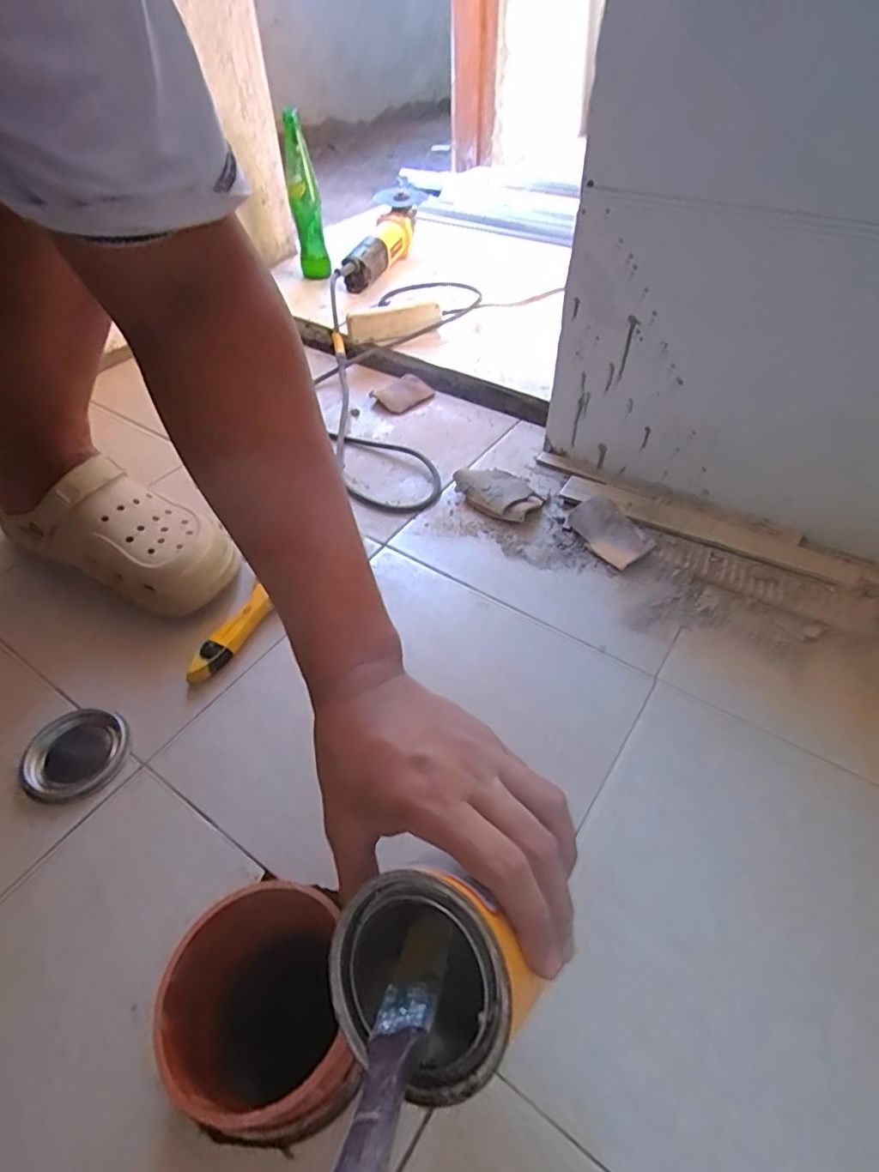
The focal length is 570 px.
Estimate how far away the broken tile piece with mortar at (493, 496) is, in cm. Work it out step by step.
Edges: (454, 473), (537, 511)
Physical size ≈ 10.3 cm
Size in pixels = √((537 - 454)² + (511 - 473)²) = 91 px
Depth = focal length × physical size / size in pixels = 570 × 10.3 / 91 = 64.5 cm
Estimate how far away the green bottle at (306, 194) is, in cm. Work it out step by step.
Edges: (289, 108), (317, 280)
Physical size ≈ 29.4 cm
Size in pixels = √((317 - 289)² + (280 - 108)²) = 174 px
Depth = focal length × physical size / size in pixels = 570 × 29.4 / 174 = 96.3 cm
